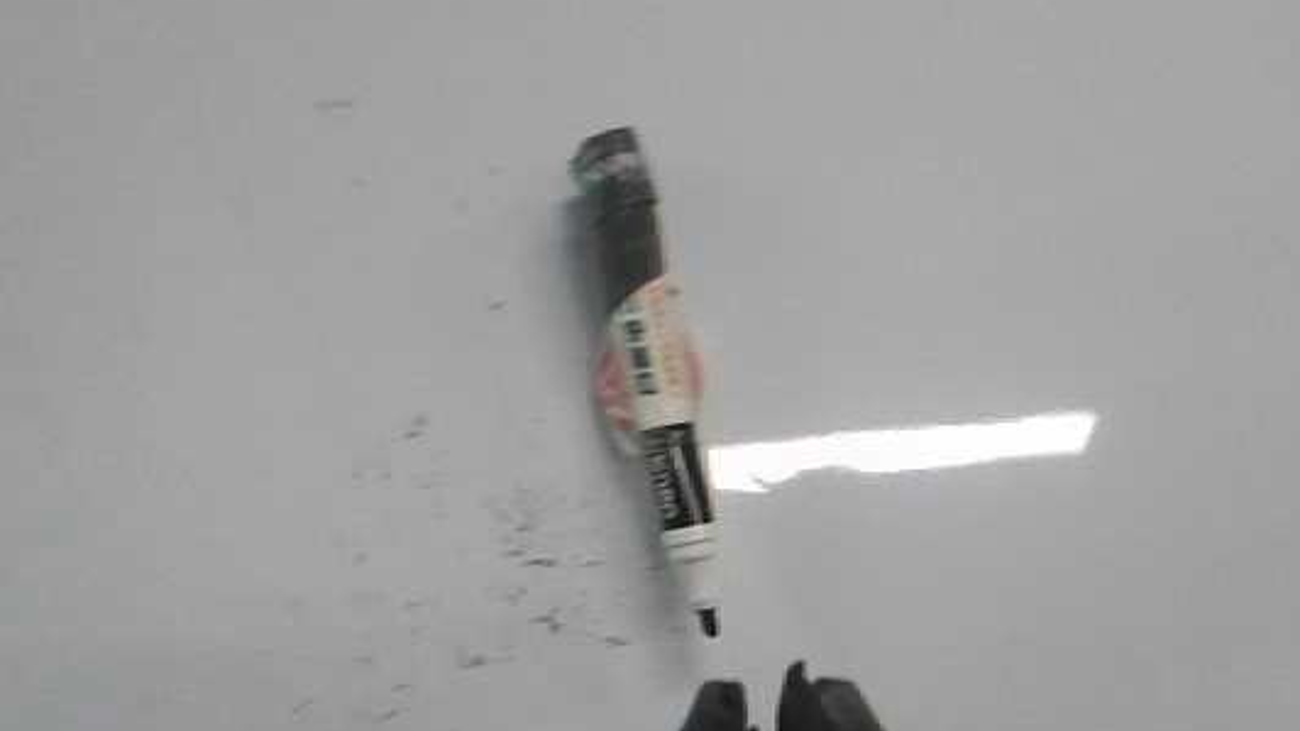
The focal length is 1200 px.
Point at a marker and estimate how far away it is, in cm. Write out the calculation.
Position in the image: (648, 382)
Edges: (622, 127), (666, 548)
Apparent span = sqrt((666 - 622)^2 + (548 - 127)^2) = 423 px
True span ≈ 11.0 cm
Depth = focal length * true span / apparent span = 1200 * 11.0 / 423 = 31.2 cm
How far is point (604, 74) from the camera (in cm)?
34.3
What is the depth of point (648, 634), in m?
0.34
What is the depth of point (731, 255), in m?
0.35
